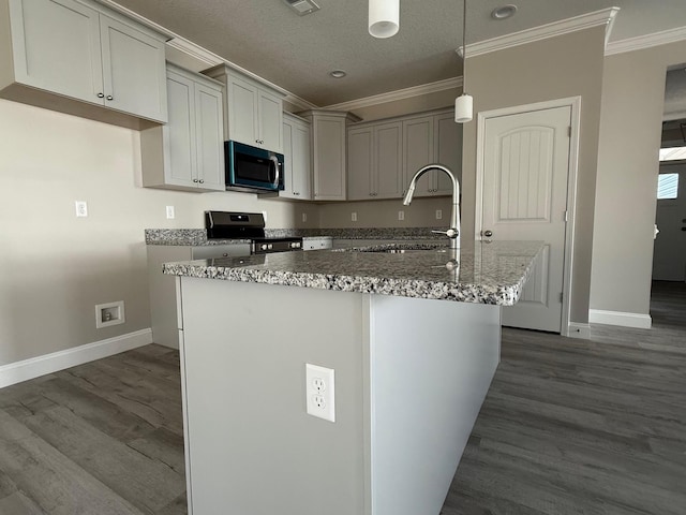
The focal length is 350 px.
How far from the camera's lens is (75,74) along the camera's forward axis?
86.0 inches

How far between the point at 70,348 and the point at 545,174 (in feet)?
13.1

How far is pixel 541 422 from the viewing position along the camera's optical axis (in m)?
1.76

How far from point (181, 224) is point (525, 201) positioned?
10.2 ft

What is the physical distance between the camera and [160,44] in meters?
2.63

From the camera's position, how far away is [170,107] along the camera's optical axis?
280 cm

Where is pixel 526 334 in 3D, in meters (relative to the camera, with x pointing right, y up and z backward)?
(1.65, -0.69, -3.18)

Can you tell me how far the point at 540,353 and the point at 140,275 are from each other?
10.6 feet

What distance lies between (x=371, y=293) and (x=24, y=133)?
2.77 metres

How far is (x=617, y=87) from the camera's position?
3240 mm

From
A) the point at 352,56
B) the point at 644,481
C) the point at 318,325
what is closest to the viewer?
the point at 318,325

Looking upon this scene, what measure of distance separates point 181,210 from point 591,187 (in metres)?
3.53

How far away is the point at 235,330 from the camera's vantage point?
2.95 ft

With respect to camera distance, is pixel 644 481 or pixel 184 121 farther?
pixel 184 121

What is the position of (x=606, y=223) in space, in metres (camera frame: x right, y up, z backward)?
(2.51, 0.32, -3.39)

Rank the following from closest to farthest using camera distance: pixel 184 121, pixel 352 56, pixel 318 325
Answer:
pixel 318 325 → pixel 184 121 → pixel 352 56

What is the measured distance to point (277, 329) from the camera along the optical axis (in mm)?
821

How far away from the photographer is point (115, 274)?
2768 millimetres

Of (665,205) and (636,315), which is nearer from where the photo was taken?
(636,315)

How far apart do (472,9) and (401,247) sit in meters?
2.07

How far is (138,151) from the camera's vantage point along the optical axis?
2.88m

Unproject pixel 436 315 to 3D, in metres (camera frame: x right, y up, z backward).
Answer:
(0.29, -0.18, -1.09)

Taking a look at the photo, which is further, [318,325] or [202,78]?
[202,78]
